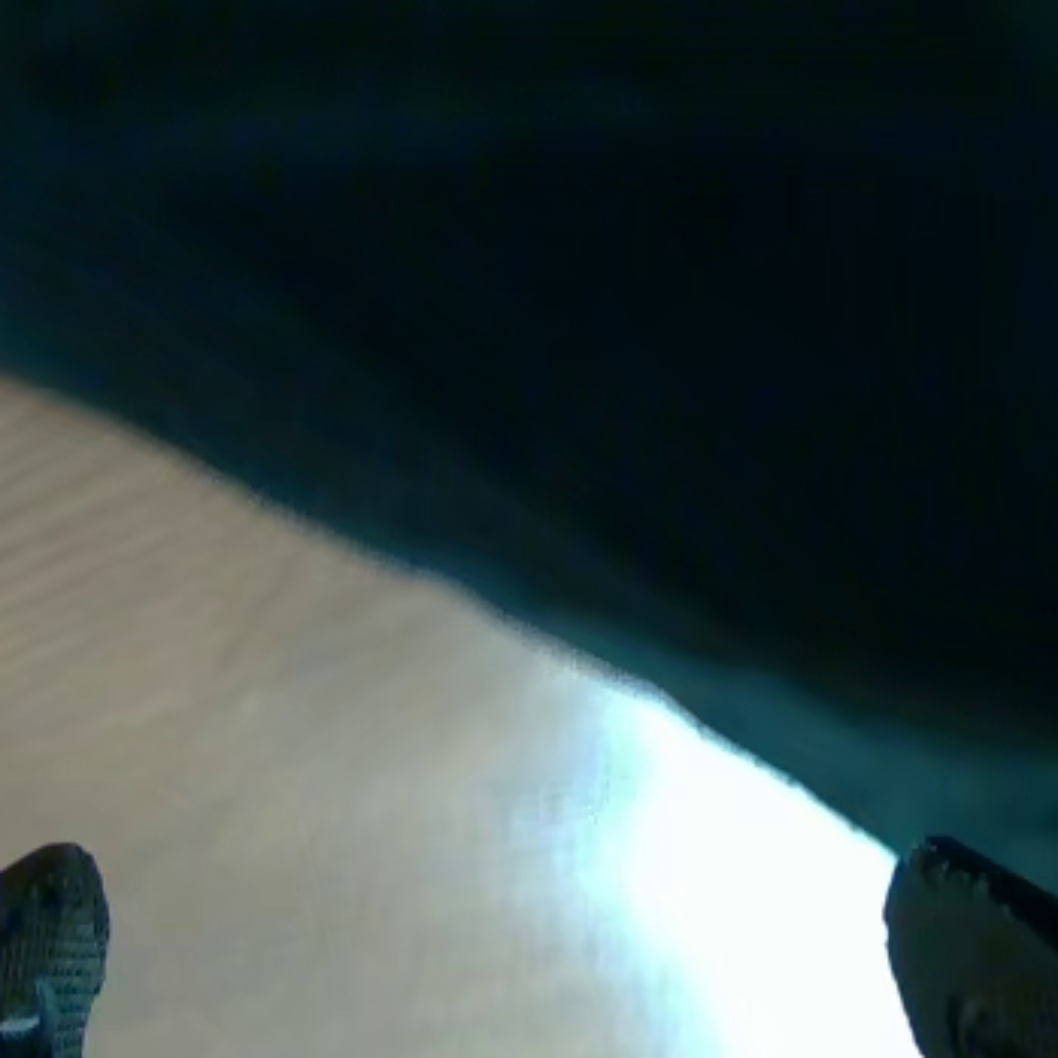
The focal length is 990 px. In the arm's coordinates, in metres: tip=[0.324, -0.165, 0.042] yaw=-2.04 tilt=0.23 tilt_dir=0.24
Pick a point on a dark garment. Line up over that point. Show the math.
Dark garment: pixel (859, 338)
Where the gripper would land: (546, 675)
Gap right in the image ≈ 0.040 m
Gap up in the image ≈ 0.050 m
Image right, in the arm's axes = (cos(yaw), sin(yaw)) = (cos(-2.04), sin(-2.04)) = (-0.452, -0.892)
Image up, in the arm's axes = (-sin(yaw), cos(yaw)) = (0.892, -0.452)
Move = gap right · image right + gap up · image up = 0.040 · (-0.452, -0.892) + 0.050 · (0.892, -0.452) = (0.027, -0.058) m
Goal = tip + move = (0.324, -0.165) + (0.027, -0.058) = (0.351, -0.223) m
Length of the move = √(0.027² + (-0.058)²) = 0.064 m
Already lined up (within 0.02 m)? 0.064 ≥ 0.02, so no
